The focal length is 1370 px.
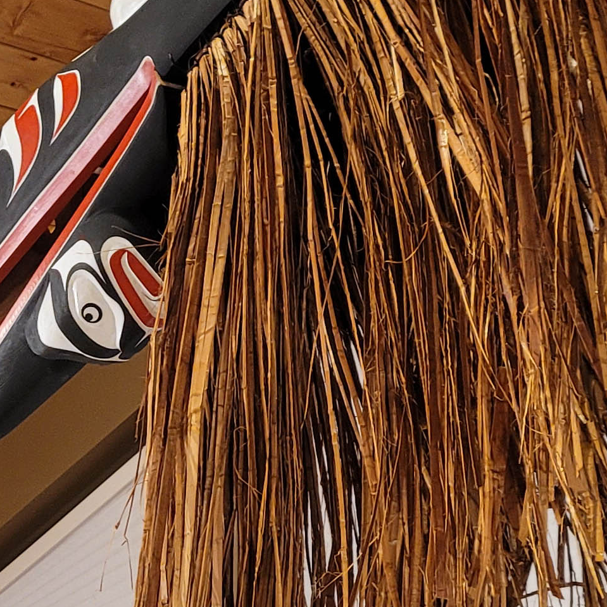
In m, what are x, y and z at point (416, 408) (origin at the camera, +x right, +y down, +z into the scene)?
(0.06, 0.05, 0.68)

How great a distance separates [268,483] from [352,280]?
0.12 meters

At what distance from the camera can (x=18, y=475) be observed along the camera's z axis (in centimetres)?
213

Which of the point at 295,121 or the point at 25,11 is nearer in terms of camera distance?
the point at 295,121

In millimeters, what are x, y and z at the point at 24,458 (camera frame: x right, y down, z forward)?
(-432, 240, 2129)

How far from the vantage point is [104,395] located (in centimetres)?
202

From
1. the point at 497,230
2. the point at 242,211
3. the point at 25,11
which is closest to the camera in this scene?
the point at 497,230

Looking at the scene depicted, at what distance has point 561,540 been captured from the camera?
2.27ft

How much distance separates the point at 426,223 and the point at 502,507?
0.15 m

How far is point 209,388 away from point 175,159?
161 millimetres

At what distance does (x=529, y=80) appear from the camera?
64 centimetres

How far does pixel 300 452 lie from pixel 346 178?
0.15 meters

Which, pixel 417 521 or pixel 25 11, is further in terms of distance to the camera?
pixel 25 11

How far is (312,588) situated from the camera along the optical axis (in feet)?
2.37

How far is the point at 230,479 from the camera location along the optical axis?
0.73m

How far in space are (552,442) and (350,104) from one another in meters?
0.23

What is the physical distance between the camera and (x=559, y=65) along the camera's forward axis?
2.07ft

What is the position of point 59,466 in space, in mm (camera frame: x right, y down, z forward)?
(-368, 245, 2068)

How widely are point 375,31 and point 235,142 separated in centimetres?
11

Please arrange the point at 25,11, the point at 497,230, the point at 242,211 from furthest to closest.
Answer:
the point at 25,11 > the point at 242,211 > the point at 497,230

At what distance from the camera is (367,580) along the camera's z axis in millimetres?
661

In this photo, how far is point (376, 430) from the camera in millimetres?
663

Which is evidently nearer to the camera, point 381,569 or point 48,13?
point 381,569
